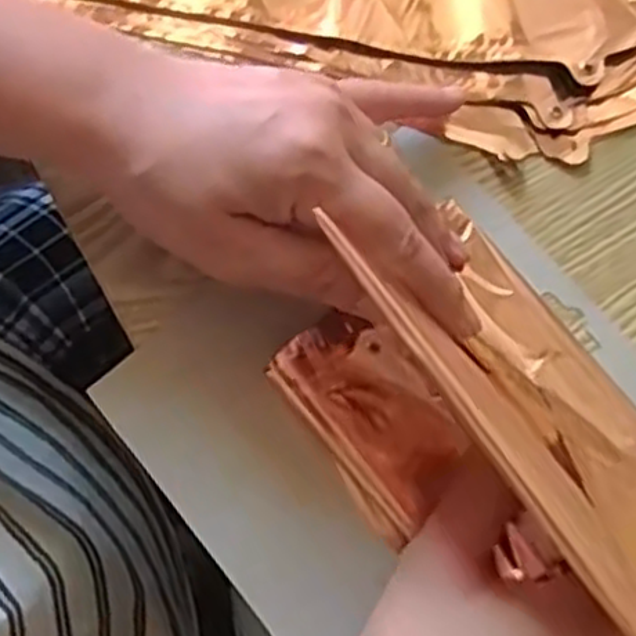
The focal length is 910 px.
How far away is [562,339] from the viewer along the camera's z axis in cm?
35.0

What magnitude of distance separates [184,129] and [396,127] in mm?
106

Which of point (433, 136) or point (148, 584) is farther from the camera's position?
point (148, 584)

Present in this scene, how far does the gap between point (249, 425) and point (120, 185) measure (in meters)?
0.101

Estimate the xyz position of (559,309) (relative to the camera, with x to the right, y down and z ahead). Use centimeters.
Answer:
(8.9, -0.5, 35.5)

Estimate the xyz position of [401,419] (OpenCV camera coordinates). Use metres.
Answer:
(0.029, 0.034, 0.342)

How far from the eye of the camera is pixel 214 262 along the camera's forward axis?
289mm

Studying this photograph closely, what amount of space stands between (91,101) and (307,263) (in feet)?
0.281

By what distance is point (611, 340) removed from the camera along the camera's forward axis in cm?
35.6

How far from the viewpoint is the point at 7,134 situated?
0.284 metres

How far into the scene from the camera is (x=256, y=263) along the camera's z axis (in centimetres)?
28.7

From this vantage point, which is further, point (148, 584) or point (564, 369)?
point (148, 584)

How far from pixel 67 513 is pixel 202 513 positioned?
0.317ft

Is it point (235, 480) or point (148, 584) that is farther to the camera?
point (148, 584)

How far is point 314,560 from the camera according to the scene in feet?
1.084

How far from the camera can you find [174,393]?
33.3 centimetres

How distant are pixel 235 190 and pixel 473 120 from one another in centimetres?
13.1

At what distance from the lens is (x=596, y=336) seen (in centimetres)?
35.5

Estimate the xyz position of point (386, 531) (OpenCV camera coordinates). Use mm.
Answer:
(22, 70, 332)

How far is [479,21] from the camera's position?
361mm

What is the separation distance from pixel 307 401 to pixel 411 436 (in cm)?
3.9
